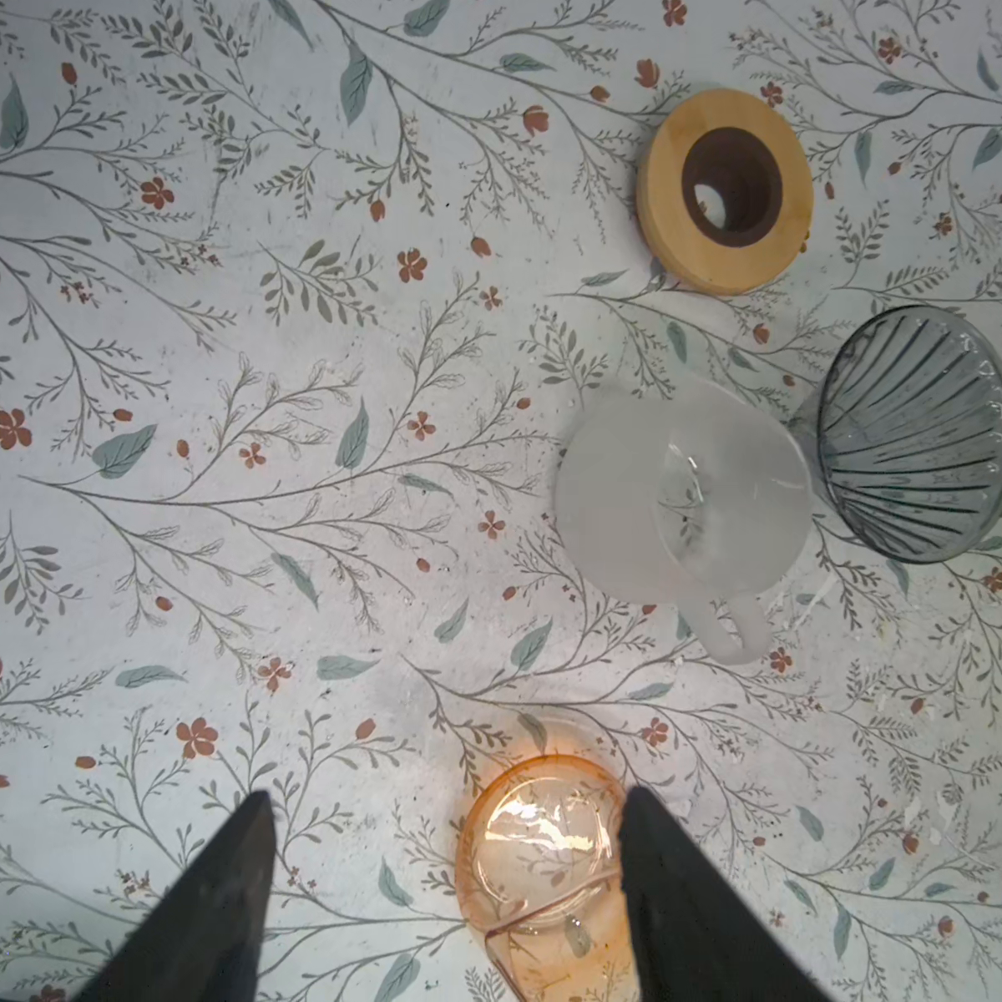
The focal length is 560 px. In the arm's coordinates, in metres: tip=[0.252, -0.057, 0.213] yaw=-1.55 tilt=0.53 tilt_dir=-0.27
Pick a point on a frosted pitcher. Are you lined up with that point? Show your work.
Frosted pitcher: at (684, 503)
Where the gripper would land: (373, 624)
Offset right in the picture: about 0.177 m
Offset up in the picture: about 0.059 m
Picture right, in the arm's axes = (cos(yaw), sin(yaw)) = (cos(-1.55), sin(-1.55)) = (0.021, -1.000)
Picture up, in the arm's axes = (-sin(yaw), cos(yaw)) = (1.000, 0.021)
Move = offset right * picture right + offset up * picture up = 0.177 * (0.021, -1.000) + 0.059 * (1.000, 0.021) = (0.063, -0.176) m
Goal = tip + move = (0.252, -0.057) + (0.063, -0.176) = (0.315, -0.233) m
Length of the move = sqrt(0.063^2 + (-0.176)^2) = 0.187 m
Lined up (within 0.02 m)? 0.187 >= 0.02, so no
